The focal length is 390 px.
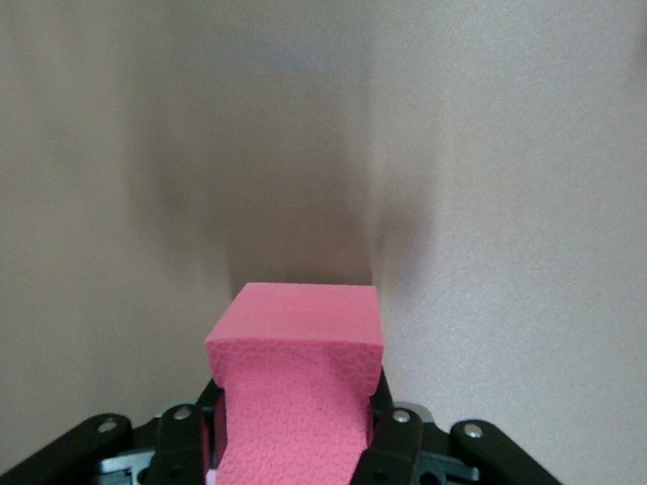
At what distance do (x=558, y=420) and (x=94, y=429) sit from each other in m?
0.193

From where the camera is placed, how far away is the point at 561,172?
162 millimetres

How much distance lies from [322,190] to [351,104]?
39 millimetres

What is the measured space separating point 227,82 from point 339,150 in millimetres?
59

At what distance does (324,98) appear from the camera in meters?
0.172

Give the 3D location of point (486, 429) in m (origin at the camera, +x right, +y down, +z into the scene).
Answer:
(0.044, 0.050, 0.107)

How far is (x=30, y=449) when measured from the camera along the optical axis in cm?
24.1

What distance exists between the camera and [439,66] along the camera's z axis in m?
0.162

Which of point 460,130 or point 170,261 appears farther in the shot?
point 170,261

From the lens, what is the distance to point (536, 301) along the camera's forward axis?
0.175m

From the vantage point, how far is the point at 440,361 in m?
0.188

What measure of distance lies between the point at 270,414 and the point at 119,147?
148 millimetres

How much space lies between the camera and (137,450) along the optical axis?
10.7cm

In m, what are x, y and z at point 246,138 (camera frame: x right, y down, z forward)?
(-0.037, -0.050, 0.181)

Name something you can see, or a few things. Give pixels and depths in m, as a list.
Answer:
- red block [298,345]: 0.122 m

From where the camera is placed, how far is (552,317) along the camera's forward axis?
0.175m

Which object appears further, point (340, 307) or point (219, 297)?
point (219, 297)
